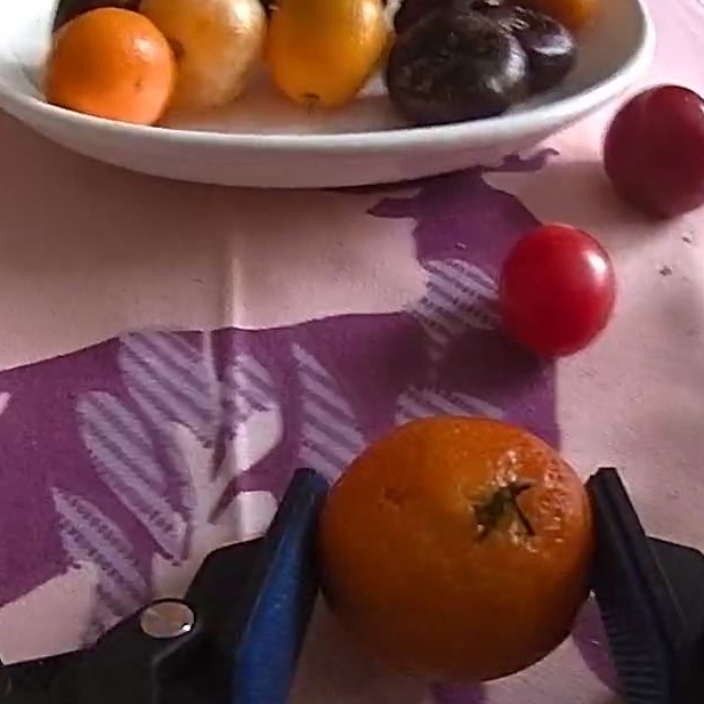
Can you tell whether the orange near column 452, row 540 is broader than 96 millimetres? Return a boolean.
Answer:
false
How much distance separates the camera from the small red tomato near column 553, row 277? No need to be exact.
Answer:
approximately 156 millimetres
what is distance between the small red tomato near column 553, row 277 and the white plate near column 256, row 143
No need to be exact.
Answer:
approximately 72 millimetres
